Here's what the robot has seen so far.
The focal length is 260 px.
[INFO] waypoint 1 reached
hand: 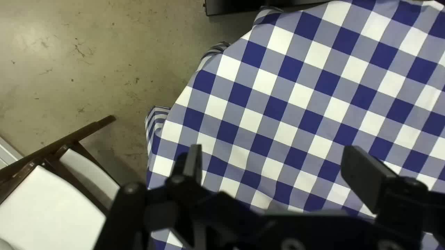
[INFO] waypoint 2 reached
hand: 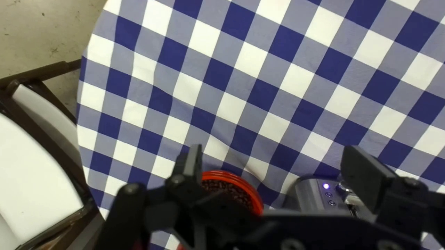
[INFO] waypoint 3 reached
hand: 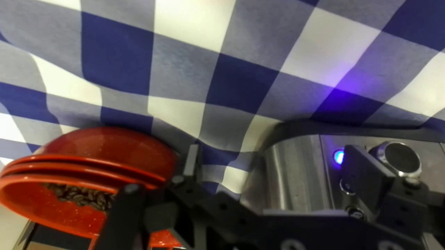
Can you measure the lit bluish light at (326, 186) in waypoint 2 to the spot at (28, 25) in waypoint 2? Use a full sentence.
Measured in 3D, the distance from the lit bluish light at (326, 186) in waypoint 2 to the spot at (28, 25) in waypoint 2 is 161.3 centimeters.
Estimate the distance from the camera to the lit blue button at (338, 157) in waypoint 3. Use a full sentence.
The lit blue button at (338, 157) in waypoint 3 sits 16.7 centimeters from the camera.
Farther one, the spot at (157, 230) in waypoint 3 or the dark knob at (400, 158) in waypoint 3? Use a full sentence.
Measured from the camera, the farther of the spot at (157, 230) in waypoint 3 and the dark knob at (400, 158) in waypoint 3 is the dark knob at (400, 158) in waypoint 3.
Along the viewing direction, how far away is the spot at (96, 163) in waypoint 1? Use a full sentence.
The picture puts the spot at (96, 163) in waypoint 1 at a depth of 104.0 centimeters.
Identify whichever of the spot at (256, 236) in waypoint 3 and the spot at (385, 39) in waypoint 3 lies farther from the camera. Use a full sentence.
Comparing how far the spot at (256, 236) in waypoint 3 and the spot at (385, 39) in waypoint 3 are from the camera, the farther is the spot at (385, 39) in waypoint 3.
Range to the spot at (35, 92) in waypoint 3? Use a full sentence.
From where the picture was taken, the spot at (35, 92) in waypoint 3 is about 19.8 centimeters away.
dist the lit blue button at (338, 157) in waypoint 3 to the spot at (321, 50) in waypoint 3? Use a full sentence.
The lit blue button at (338, 157) in waypoint 3 and the spot at (321, 50) in waypoint 3 are 6.9 centimeters apart.
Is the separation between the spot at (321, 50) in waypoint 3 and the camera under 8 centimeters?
No.
